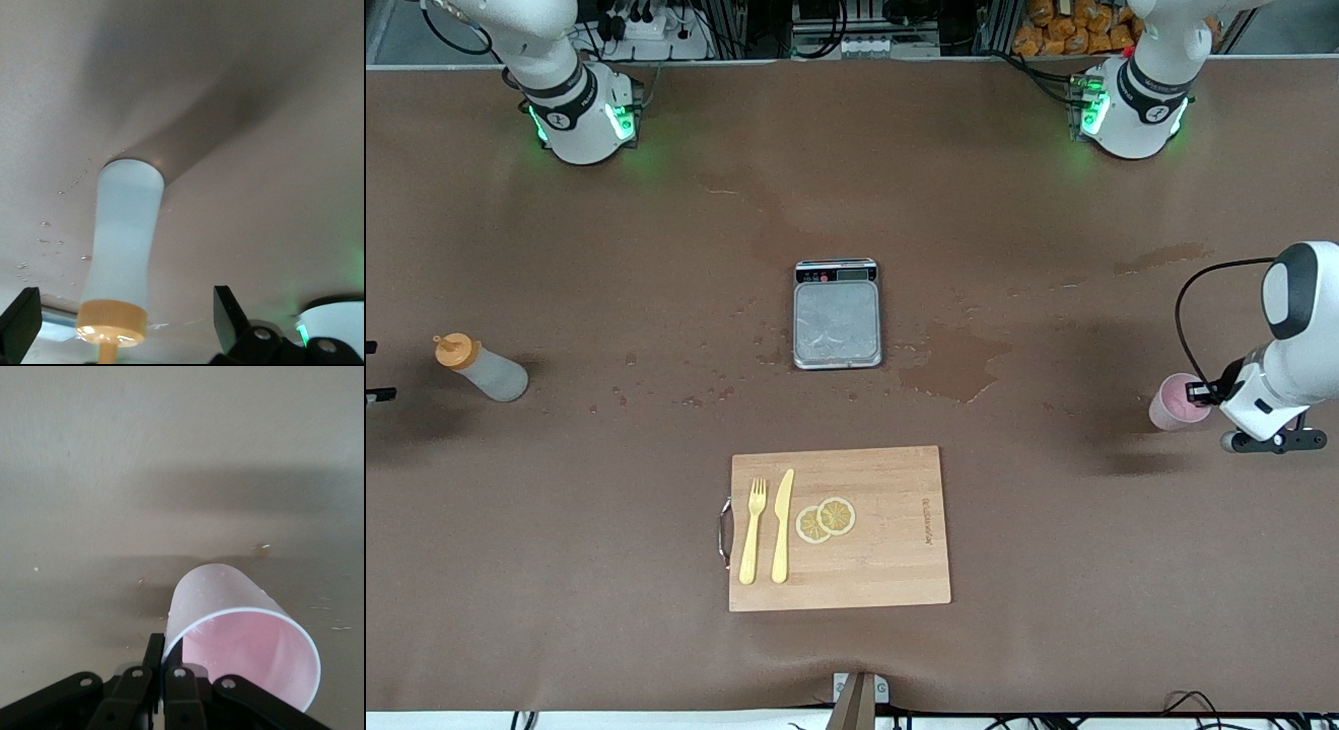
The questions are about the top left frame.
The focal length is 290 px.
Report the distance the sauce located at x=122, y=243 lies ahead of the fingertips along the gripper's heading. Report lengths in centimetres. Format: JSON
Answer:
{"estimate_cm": 8.5}
